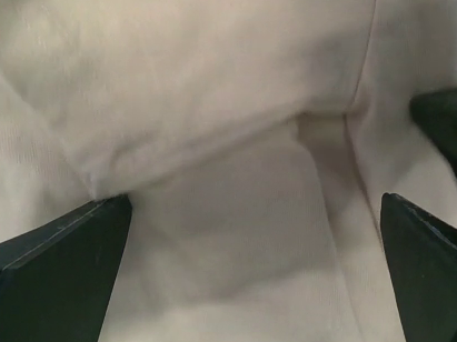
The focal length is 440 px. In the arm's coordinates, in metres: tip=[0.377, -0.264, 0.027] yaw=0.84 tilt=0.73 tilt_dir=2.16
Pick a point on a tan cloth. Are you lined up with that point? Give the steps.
Tan cloth: pixel (201, 38)
Going straight down, the gripper lands at: (247, 192)
Offset right in the picture ≈ -0.016 m
Offset up in the picture ≈ 0.055 m
Picture right, in the arm's axes = (cos(yaw), sin(yaw)) = (cos(0.84), sin(0.84)) = (0.667, 0.745)
Picture up, in the arm's axes = (-sin(yaw), cos(yaw)) = (-0.745, 0.667)
Move = offset right * picture right + offset up * picture up = -0.016 * (0.667, 0.745) + 0.055 * (-0.745, 0.667) = (-0.052, 0.025) m
New position = tip + move = (0.377, -0.264) + (-0.052, 0.025) = (0.325, -0.239) m
Length of the move = sqrt((-0.052)^2 + 0.025^2) = 0.058 m
Lined up (within 0.02 m)? 0.058 >= 0.02, so no
